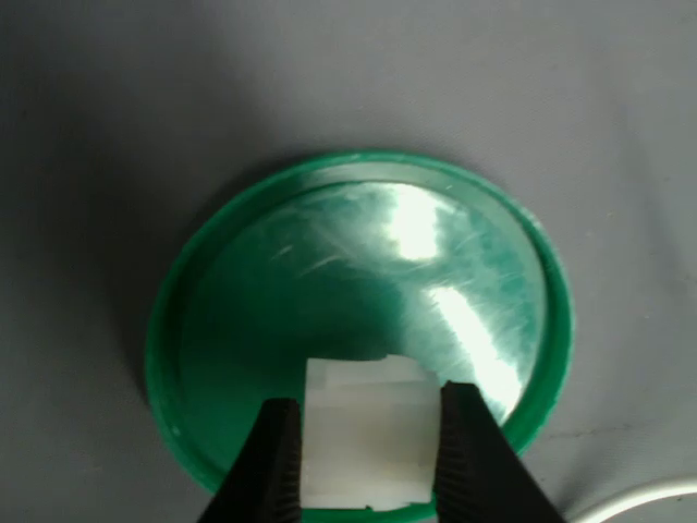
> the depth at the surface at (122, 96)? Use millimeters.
around 113 mm
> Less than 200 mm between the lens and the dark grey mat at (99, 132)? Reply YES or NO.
YES
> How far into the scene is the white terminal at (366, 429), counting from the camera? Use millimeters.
around 114 mm
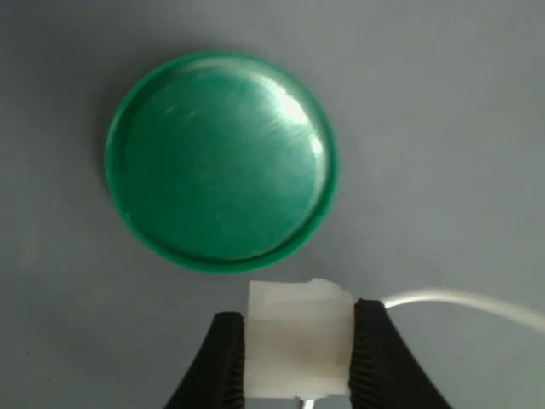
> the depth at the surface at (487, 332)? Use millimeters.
around 228 mm
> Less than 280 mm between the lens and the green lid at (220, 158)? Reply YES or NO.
YES
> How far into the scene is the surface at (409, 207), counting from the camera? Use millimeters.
around 205 mm
